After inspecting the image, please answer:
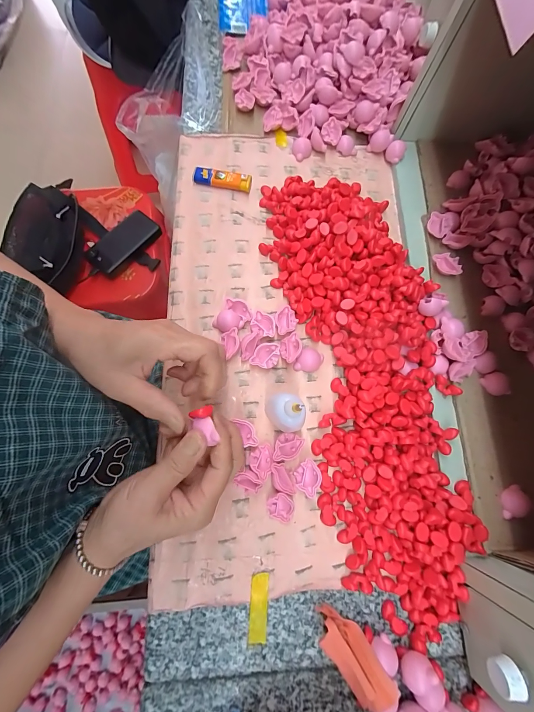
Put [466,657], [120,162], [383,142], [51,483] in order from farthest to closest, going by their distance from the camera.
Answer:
[120,162]
[383,142]
[466,657]
[51,483]

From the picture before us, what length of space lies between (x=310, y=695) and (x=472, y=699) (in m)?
0.16

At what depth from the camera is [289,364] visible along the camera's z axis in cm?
35.9

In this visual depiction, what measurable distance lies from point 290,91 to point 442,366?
0.46 meters

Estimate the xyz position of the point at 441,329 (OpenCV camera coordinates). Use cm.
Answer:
(21.1, -3.3, 36.2)

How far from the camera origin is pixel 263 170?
17.01 inches

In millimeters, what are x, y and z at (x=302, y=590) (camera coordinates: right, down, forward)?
(36, 241, 307)

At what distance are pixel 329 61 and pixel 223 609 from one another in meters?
0.72

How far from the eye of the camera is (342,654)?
28.0cm

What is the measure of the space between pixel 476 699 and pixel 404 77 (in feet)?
2.59

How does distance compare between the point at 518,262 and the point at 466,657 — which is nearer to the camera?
the point at 466,657

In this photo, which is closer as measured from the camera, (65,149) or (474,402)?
(474,402)

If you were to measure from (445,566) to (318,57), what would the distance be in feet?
2.33

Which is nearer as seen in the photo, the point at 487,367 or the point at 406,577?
the point at 406,577

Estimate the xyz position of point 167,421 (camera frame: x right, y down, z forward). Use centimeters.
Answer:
(-8.0, 5.2, 24.0)

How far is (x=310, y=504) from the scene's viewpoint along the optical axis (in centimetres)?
32.5

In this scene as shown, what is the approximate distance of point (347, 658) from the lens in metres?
0.28

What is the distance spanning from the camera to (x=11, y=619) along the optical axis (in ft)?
0.63

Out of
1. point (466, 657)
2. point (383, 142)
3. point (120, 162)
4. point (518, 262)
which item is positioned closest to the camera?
point (466, 657)

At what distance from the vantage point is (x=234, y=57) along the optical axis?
471mm

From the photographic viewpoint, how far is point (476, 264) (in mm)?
404

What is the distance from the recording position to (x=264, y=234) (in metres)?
0.40

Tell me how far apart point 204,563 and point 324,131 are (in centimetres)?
57.7
